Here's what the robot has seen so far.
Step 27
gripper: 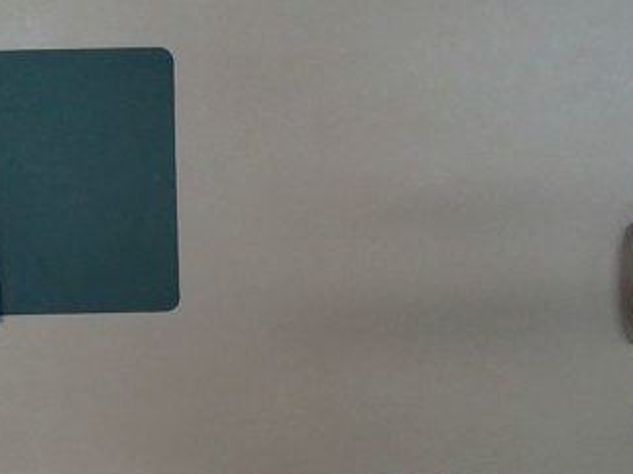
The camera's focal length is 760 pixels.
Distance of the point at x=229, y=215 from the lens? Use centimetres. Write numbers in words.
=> Sixty centimetres.
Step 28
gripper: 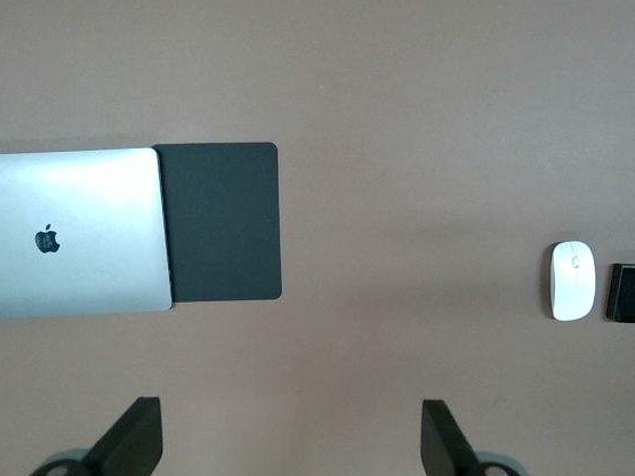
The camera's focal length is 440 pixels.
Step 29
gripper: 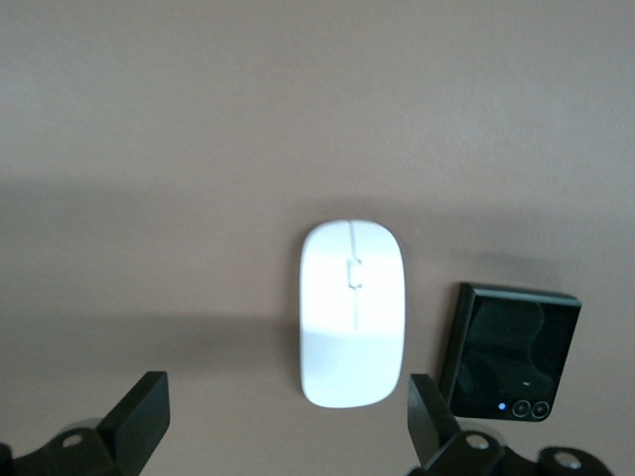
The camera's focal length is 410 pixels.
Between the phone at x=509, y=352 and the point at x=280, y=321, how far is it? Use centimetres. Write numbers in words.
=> Fourteen centimetres.
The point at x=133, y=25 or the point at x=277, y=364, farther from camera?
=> The point at x=277, y=364.
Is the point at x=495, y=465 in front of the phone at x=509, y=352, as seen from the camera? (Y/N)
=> Y.
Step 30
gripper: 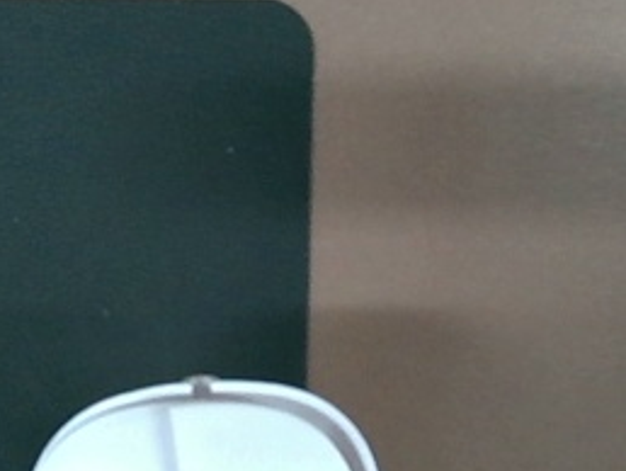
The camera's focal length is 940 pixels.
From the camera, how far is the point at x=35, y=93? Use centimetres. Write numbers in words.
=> Twenty centimetres.
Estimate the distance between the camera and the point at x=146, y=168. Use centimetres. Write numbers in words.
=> Twenty-one centimetres.
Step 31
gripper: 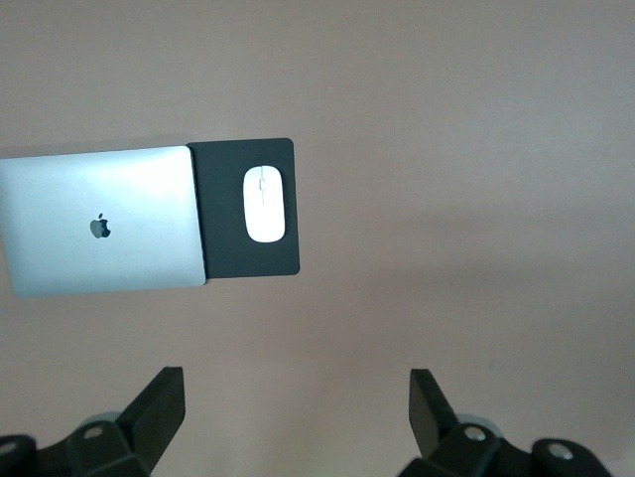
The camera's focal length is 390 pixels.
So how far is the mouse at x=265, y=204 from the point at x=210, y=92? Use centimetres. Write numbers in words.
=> Eighteen centimetres.
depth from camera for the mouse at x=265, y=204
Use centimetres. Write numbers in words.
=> Fifty-eight centimetres.
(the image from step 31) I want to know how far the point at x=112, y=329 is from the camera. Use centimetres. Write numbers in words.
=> Sixty-one centimetres.
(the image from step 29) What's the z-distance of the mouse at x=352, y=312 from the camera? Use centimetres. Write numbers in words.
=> Twenty-two centimetres.
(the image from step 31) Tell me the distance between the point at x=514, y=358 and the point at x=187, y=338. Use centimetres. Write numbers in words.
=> Fifty-four centimetres.
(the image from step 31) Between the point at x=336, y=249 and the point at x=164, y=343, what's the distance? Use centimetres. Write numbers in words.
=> Thirty-two centimetres.
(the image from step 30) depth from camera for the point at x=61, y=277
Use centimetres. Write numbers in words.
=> Twenty-one centimetres.
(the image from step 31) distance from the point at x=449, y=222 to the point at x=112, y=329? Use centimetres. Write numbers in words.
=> Fifty-six centimetres.
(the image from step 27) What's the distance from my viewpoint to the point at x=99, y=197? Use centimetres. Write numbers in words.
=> Fifty-eight centimetres.
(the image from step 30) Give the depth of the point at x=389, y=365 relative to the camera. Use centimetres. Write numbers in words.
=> Twenty-two centimetres.
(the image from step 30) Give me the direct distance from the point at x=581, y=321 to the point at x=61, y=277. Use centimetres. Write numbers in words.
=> Twelve centimetres.
